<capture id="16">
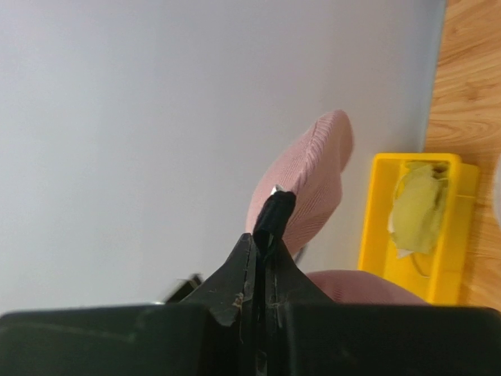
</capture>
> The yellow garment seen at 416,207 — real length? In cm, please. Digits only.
16.1
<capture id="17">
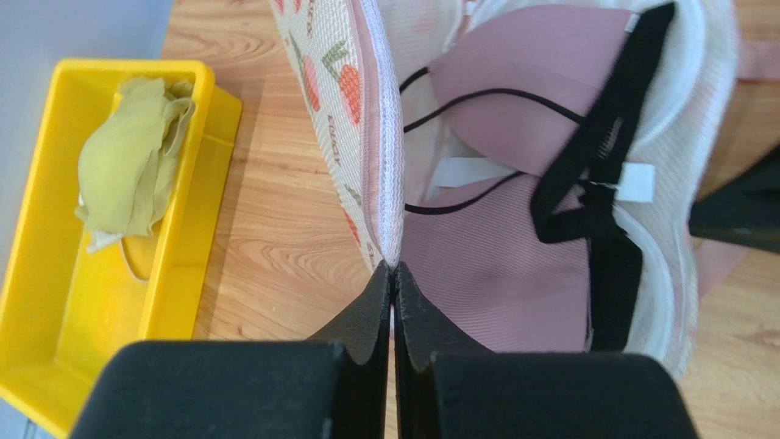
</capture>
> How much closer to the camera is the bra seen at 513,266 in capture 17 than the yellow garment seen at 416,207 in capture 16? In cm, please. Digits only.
31.1
